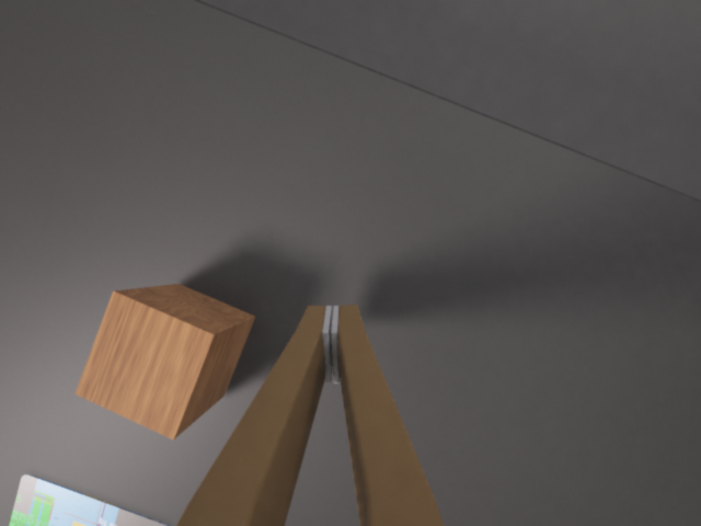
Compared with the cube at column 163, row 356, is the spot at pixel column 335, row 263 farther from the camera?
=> Yep.
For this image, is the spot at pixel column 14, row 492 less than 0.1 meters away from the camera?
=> Nope.
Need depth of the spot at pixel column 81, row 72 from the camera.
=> That's 0.182 meters.
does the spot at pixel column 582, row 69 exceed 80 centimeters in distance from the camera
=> Yep.
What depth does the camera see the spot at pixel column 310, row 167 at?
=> The depth is 0.172 meters.
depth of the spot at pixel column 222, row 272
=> Close to 0.176 meters.
